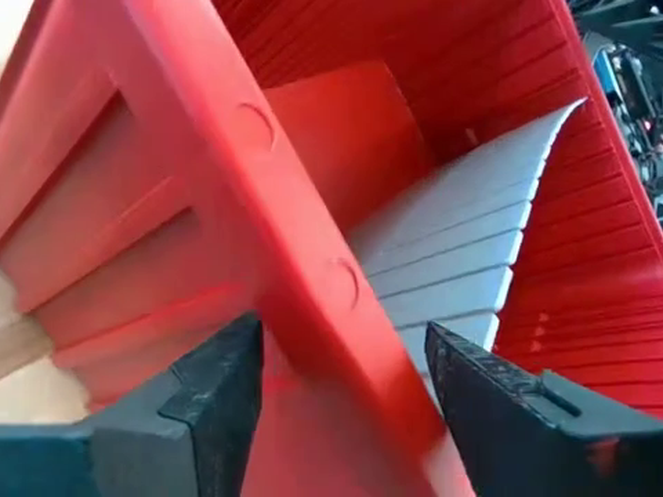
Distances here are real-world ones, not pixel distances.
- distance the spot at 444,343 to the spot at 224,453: 4.9 cm.
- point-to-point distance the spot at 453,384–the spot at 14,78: 14.8 cm.
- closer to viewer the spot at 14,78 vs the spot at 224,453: The spot at 224,453.
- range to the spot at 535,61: 38.2 cm.
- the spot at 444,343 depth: 9.5 cm.
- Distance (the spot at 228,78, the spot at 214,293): 5.1 cm.
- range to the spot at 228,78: 8.6 cm.
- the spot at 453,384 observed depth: 9.0 cm.
